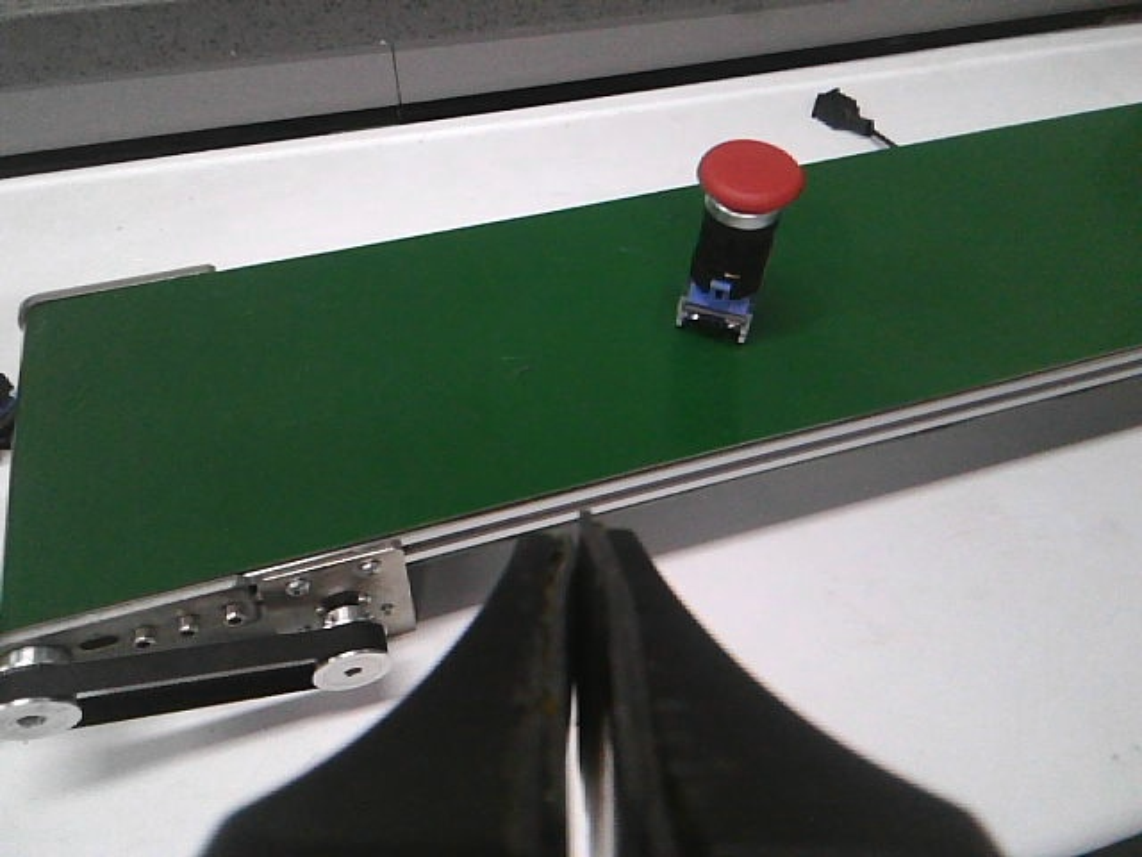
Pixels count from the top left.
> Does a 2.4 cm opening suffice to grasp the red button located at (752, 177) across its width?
Nope.
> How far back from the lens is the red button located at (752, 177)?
30.0 cm.
